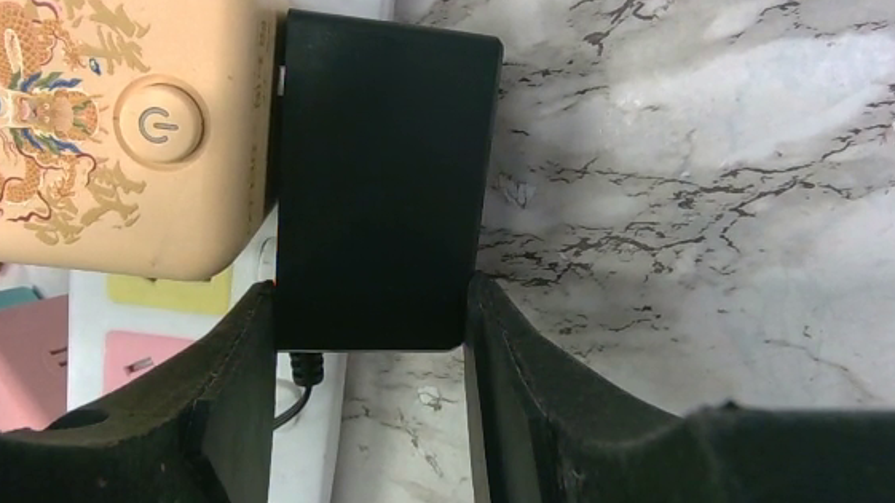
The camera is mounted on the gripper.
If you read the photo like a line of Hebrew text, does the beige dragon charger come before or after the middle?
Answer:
after
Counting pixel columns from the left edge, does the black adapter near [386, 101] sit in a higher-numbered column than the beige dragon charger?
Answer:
yes
